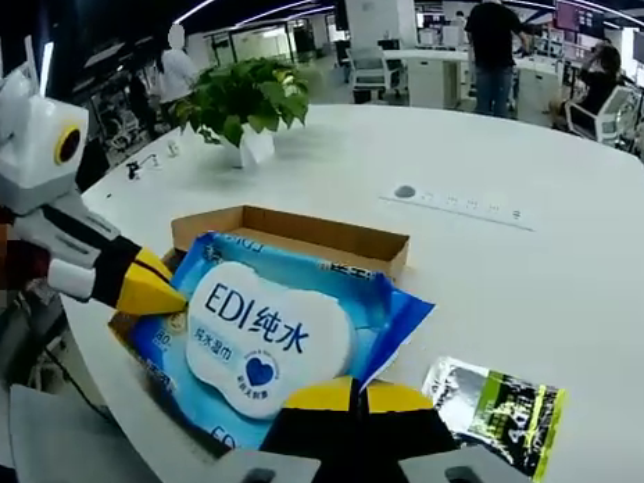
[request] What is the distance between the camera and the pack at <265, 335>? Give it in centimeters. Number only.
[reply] 14
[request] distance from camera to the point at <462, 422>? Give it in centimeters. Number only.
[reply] 22
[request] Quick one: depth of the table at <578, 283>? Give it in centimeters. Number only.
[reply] 29
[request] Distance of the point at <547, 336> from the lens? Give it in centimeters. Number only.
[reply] 26
